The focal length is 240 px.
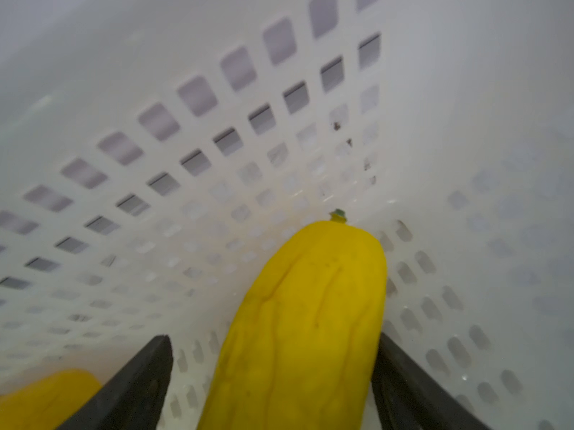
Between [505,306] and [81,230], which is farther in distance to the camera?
[505,306]

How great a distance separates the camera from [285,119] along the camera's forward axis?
71mm

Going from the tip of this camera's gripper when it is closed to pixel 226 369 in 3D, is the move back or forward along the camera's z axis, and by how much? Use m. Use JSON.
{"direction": "back", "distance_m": 0.022}

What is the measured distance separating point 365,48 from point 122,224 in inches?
3.31

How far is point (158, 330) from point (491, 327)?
151 mm

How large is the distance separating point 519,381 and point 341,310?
7.8 cm

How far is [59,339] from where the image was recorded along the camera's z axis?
96mm

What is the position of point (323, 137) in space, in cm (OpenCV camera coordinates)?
(1.2, -2.4, 8.0)

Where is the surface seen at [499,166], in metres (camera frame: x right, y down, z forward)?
(0.063, -0.014, 0.078)

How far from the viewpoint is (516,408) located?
0.099 m

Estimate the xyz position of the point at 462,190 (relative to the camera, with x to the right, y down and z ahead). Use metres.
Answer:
(0.062, -0.008, 0.092)

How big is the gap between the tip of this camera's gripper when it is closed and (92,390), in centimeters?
9.0

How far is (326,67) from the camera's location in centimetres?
6.5

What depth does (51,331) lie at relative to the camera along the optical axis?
91mm

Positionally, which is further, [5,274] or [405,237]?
[405,237]

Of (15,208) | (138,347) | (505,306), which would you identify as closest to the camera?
(15,208)

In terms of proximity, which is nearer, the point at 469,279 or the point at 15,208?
the point at 15,208

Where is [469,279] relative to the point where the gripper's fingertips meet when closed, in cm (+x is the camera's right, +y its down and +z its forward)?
(8.3, -2.4, 1.0)

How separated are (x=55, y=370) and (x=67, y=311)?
4.9 centimetres

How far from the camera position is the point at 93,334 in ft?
0.342

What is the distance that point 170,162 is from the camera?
0.064 m

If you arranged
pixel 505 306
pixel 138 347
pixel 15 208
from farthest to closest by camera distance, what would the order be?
pixel 138 347 → pixel 505 306 → pixel 15 208

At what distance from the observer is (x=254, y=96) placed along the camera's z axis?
6.2cm

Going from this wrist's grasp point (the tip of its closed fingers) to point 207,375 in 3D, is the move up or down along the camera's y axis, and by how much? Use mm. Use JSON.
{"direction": "down", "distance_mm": 27}

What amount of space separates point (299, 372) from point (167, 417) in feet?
0.312

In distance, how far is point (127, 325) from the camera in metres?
0.111

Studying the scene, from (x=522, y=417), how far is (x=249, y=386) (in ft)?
0.338
